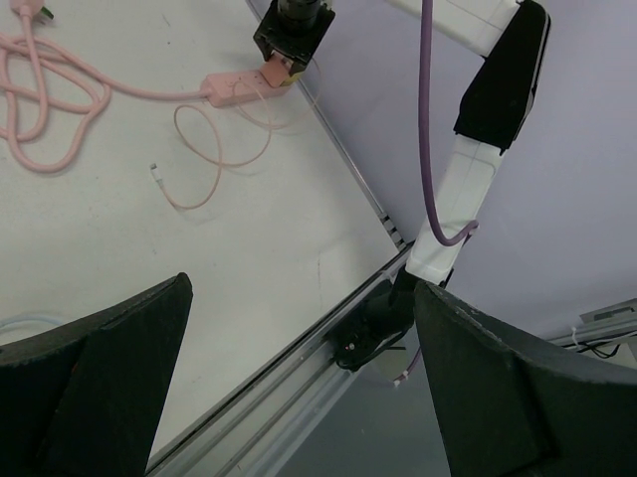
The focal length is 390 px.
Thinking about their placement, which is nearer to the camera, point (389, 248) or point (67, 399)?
point (67, 399)

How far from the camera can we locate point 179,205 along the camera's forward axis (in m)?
0.49

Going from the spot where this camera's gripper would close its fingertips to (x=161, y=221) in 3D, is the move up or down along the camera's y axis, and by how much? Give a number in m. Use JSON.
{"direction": "up", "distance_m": 0.042}

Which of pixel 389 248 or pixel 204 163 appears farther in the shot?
pixel 389 248

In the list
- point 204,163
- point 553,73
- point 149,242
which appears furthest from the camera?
point 553,73

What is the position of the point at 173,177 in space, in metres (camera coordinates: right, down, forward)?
(-0.185, -0.082, 0.501)

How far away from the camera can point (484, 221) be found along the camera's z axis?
761 mm

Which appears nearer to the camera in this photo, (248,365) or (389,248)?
(248,365)

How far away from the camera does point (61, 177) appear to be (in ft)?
1.33

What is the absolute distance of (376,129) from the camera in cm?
82.2

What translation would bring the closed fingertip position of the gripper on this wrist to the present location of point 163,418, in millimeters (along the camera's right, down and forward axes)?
(-144, 156, 227)

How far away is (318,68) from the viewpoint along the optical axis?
0.85m

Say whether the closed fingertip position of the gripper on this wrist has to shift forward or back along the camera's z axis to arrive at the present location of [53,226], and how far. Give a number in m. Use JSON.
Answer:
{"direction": "forward", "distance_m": 0.232}

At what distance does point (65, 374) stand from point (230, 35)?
76.8 centimetres

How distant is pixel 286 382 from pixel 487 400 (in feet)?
1.42

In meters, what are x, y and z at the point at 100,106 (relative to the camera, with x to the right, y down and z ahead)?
(-0.262, -0.162, 0.465)

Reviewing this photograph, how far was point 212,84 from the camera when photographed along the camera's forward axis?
1.932 feet

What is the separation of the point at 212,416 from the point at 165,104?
41.2 cm

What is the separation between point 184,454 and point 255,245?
0.27 metres

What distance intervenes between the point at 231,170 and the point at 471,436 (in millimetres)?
530

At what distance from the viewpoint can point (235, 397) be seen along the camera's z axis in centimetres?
43.5

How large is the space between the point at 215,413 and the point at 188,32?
23.14 inches

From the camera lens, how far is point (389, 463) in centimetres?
53.8

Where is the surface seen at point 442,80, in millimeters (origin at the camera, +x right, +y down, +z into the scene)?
(232, -297, 716)

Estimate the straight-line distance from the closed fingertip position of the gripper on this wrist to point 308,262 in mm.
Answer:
454

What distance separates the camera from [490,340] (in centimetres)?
8.7

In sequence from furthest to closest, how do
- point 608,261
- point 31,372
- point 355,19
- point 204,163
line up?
1. point 355,19
2. point 608,261
3. point 204,163
4. point 31,372
